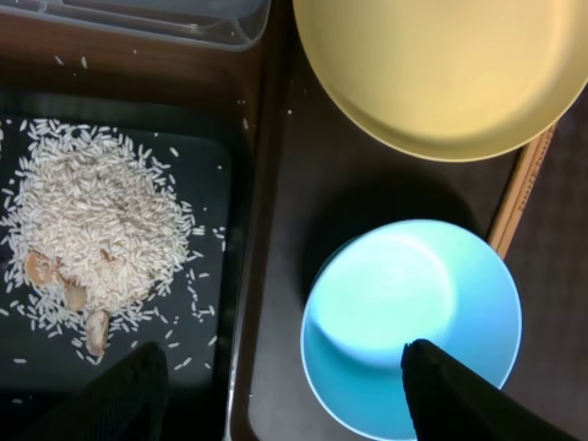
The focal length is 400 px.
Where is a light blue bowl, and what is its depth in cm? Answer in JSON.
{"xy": [414, 283], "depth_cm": 24.9}
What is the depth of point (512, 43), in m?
0.240
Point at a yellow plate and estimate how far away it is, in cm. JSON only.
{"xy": [452, 74], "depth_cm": 23.9}
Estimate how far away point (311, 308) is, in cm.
23.8
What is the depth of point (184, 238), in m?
0.230
